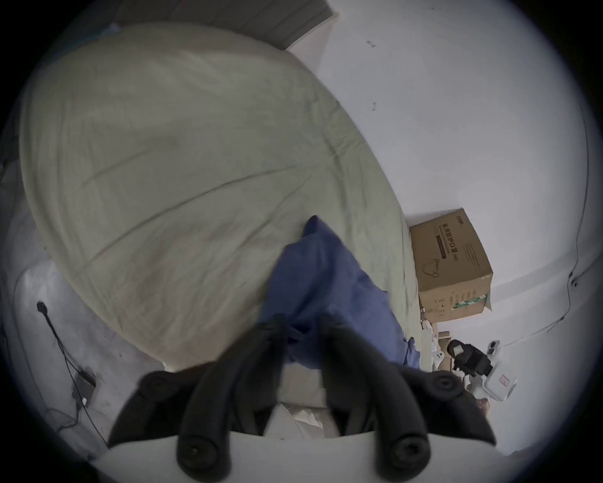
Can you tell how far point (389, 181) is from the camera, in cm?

108.8 centimetres

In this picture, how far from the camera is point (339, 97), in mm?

796 millimetres

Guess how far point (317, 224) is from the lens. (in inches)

8.5 inches

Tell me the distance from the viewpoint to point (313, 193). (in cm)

26.3 centimetres

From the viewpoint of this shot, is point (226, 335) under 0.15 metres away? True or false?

True

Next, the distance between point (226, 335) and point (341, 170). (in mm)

389 millimetres

